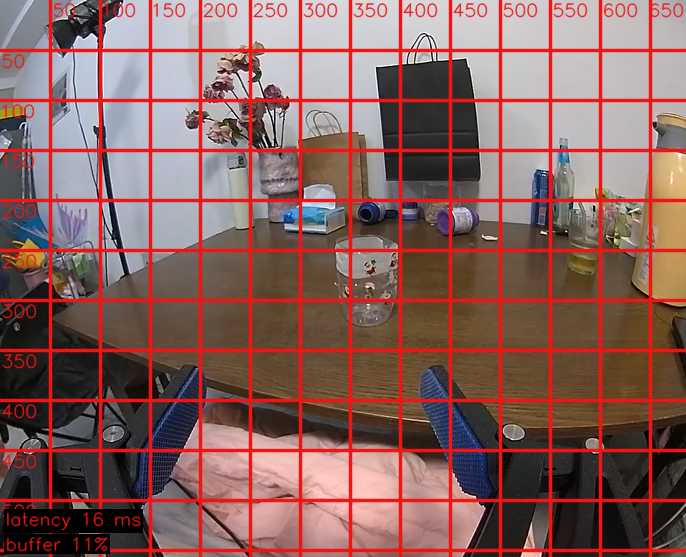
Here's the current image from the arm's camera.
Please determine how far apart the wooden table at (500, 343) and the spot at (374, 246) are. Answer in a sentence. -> It comes to 0.181m.
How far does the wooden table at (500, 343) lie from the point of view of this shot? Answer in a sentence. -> The camera is 0.314m from the wooden table at (500, 343).
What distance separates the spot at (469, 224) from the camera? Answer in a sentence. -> That's 0.710m.
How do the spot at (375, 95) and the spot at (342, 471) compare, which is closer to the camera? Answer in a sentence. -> The spot at (342, 471) is closest.
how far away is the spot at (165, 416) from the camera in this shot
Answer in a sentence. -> The spot at (165, 416) sits about 0.074m away.
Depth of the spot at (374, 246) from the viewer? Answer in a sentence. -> The depth is 0.367m.
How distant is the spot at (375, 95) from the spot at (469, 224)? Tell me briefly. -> Estimated: 0.478m.
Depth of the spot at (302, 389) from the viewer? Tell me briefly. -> 0.272m from the camera.
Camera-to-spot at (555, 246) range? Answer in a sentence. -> That's 0.619m.
